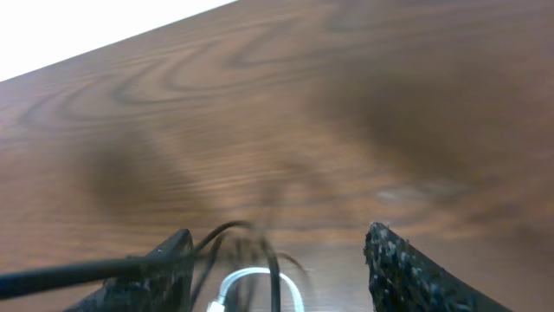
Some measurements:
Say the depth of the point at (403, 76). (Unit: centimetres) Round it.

30

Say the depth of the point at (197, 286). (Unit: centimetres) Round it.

31

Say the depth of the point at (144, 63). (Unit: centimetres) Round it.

43

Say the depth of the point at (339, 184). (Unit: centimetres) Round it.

29

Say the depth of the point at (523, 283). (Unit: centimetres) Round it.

23

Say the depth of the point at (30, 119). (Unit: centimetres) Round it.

48

